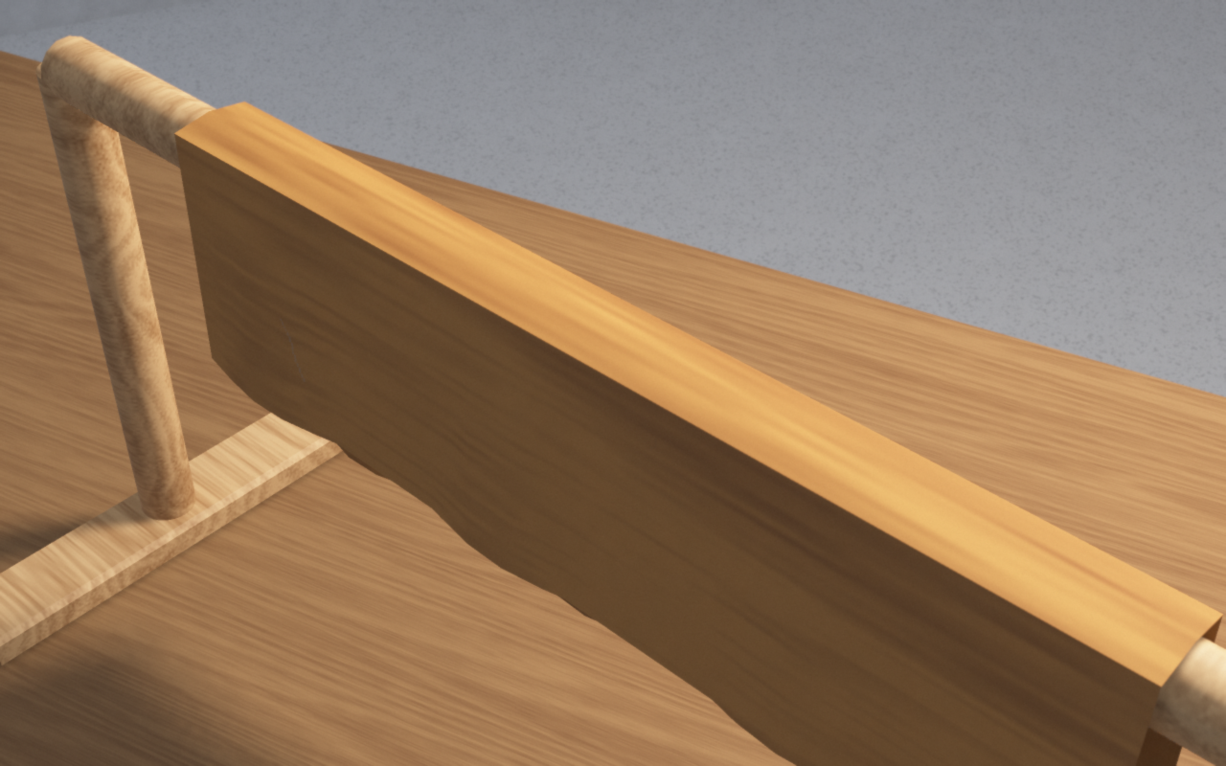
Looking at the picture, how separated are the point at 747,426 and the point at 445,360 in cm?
8.9

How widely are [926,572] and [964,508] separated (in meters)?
0.016

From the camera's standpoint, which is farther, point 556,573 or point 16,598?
point 16,598

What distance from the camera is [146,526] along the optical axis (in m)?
0.592

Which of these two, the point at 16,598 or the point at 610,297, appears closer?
the point at 610,297

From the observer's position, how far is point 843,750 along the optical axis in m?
0.359

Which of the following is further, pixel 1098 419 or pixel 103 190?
pixel 1098 419

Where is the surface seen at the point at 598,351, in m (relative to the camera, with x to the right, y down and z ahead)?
(-0.003, -0.007, 0.367)

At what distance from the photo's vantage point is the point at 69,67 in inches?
18.89

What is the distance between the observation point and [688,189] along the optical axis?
90.50 inches

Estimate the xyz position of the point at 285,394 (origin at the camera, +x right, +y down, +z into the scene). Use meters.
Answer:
(-0.090, 0.003, 0.460)

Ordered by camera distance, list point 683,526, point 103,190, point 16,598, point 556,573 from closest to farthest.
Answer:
point 683,526 → point 556,573 → point 103,190 → point 16,598

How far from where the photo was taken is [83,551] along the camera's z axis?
0.583 m

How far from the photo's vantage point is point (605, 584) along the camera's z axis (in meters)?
0.396

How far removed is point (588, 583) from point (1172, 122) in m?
2.239

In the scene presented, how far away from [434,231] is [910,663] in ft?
0.508

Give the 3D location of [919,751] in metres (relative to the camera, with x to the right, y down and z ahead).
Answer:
(0.063, 0.076, 0.343)

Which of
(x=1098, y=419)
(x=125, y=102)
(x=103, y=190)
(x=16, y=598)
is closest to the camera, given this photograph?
(x=125, y=102)

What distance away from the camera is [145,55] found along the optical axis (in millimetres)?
2617

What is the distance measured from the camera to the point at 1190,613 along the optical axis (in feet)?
0.999

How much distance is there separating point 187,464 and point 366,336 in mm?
195

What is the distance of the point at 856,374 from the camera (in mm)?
679

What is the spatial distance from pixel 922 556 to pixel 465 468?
13.6cm
